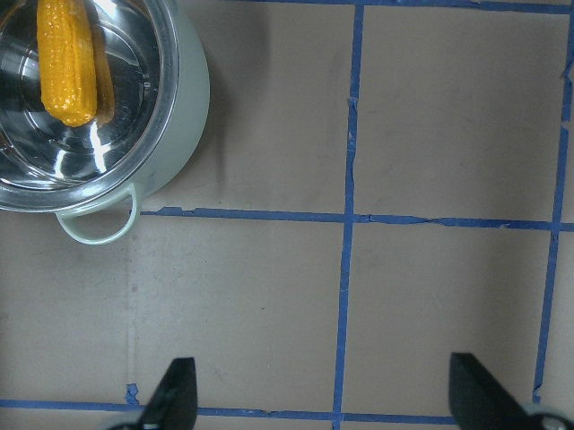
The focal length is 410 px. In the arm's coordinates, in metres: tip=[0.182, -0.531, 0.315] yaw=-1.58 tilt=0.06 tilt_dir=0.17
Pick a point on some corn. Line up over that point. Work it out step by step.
Corn: at (65, 35)
Spot straight below the gripper: (303, 256)
Offset right in the picture ≈ -0.214 m
Offset up in the picture ≈ 0.215 m
Picture right, in the arm's axes = (cos(yaw), sin(yaw)) = (cos(-1.58), sin(-1.58)) = (-0.009, -1.000)
Picture up, in the arm's axes = (-sin(yaw), cos(yaw)) = (1.000, -0.009)
Move = offset right × picture right + offset up × picture up = -0.214 × (-0.009, -1.000) + 0.215 × (1.000, -0.009) = (0.217, 0.212) m
Target = tip + move = (0.182, -0.531) + (0.217, 0.212) = (0.399, -0.319) m
Length of the move = √(0.217² + 0.212²) = 0.303 m
Lined up to begin with (within 0.02 m)? 0.303 ≥ 0.02, so no
